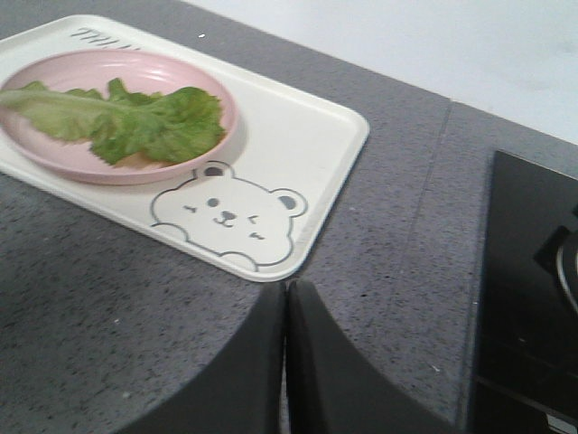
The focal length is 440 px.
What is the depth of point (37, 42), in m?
0.49
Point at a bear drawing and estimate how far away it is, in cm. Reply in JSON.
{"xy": [221, 212], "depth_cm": 35.4}
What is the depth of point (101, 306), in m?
0.28
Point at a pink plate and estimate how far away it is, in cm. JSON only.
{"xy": [147, 72], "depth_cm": 46.4}
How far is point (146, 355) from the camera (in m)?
0.26
